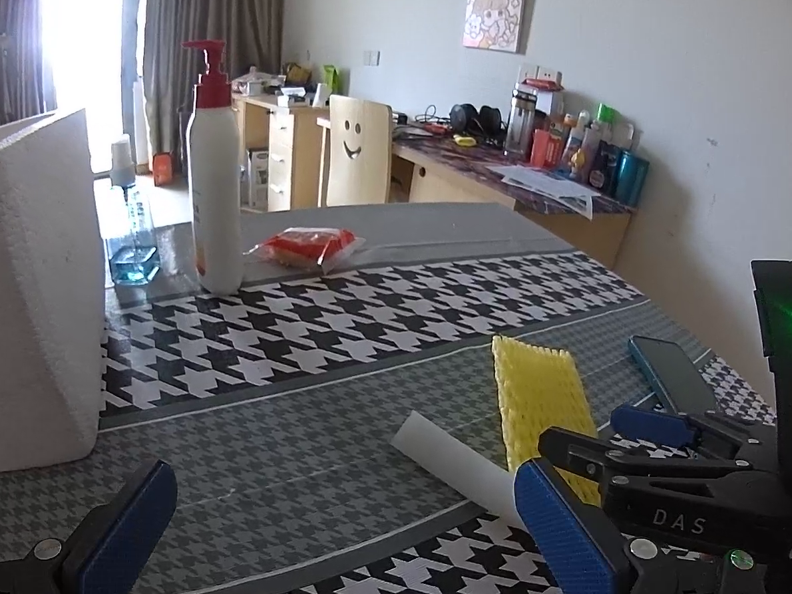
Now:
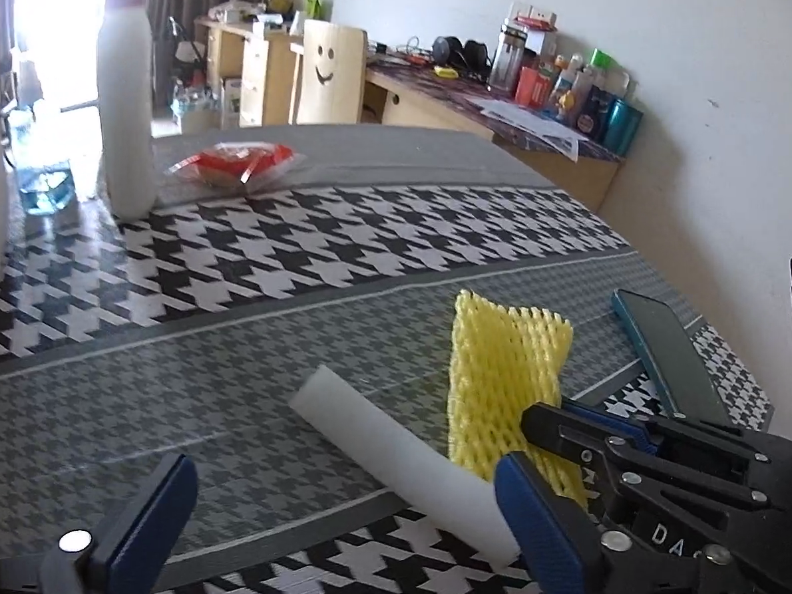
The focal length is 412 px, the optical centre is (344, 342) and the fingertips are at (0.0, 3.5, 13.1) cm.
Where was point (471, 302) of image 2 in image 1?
[505, 345]
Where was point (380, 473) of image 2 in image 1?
[463, 488]
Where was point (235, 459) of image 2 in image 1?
[353, 484]
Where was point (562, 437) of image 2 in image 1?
[571, 454]
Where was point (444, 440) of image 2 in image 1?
[505, 462]
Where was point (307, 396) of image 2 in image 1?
[403, 435]
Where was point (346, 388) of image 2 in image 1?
[433, 427]
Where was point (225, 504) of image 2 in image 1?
[350, 517]
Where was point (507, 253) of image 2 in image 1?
[539, 315]
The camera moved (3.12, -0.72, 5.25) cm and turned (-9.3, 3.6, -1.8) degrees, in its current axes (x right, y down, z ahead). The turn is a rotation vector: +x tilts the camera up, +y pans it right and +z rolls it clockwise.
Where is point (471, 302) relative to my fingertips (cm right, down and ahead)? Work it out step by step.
Match in image 1: (505, 345)
Lens distortion: too large to triangulate
Depth by eye ≈ 17.5 cm
Right of the camera ≈ 5.6 cm
Down from the camera ≈ -1.8 cm
Offset = (right, down, depth) - fingertips = (5.6, -1.8, 17.5) - (0.0, 3.5, 13.1) = (5.6, -5.3, 4.4) cm
Between the fingers? no
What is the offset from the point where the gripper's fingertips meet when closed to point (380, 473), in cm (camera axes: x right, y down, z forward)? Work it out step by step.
Match in image 1: (463, 488)
Lens distortion: too large to triangulate
Depth by eye ≈ 14.4 cm
Right of the camera ≈ 1.3 cm
Down from the camera ≈ 4.8 cm
Offset = (right, down, depth) - fingertips = (1.3, 4.8, 14.4) - (0.0, 3.5, 13.1) = (1.3, 1.3, 1.3) cm
Between the fingers? maybe
